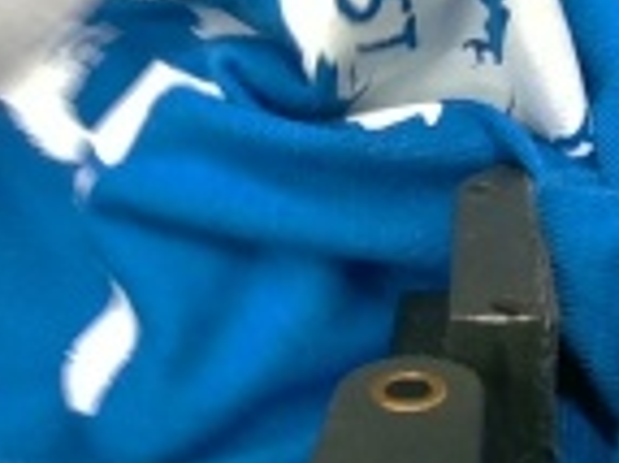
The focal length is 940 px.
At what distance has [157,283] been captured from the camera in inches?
4.68

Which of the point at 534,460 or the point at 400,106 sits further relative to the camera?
the point at 400,106

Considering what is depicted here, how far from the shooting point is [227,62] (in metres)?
0.116

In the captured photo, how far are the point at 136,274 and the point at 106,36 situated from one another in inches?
1.56

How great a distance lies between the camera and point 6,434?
0.136m

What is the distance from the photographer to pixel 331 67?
100mm

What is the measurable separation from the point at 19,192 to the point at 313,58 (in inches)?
3.86

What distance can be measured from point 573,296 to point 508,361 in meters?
0.015

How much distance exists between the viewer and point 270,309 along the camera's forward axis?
10.6cm

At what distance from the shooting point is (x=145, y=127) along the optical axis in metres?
0.127

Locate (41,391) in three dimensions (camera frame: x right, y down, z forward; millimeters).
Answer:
(-37, 23, 144)

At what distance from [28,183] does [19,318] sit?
30mm

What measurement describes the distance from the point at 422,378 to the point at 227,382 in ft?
0.123

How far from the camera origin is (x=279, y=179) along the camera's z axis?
110 millimetres

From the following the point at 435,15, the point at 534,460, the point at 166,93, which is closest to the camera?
the point at 534,460

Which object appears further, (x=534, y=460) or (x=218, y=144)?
(x=218, y=144)

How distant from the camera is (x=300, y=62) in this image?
4.11 inches

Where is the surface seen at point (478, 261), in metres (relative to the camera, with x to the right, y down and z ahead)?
(0.015, 0.003, 0.084)

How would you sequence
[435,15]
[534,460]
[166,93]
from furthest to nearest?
[166,93], [435,15], [534,460]

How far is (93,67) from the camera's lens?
14.3 cm

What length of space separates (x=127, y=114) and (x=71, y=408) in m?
0.040

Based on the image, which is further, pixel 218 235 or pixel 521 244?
pixel 218 235

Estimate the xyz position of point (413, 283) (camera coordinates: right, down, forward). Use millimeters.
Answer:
(11, 6, 101)
